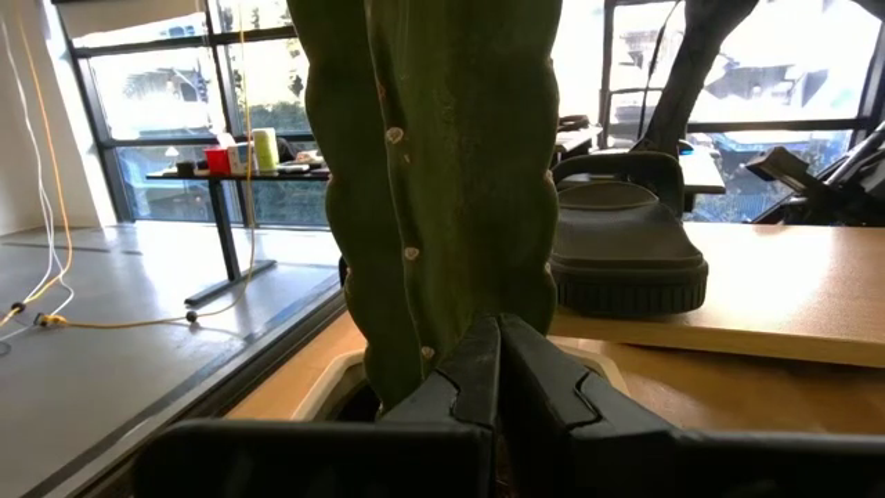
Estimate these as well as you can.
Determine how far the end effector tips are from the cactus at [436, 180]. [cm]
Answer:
3.9 cm.
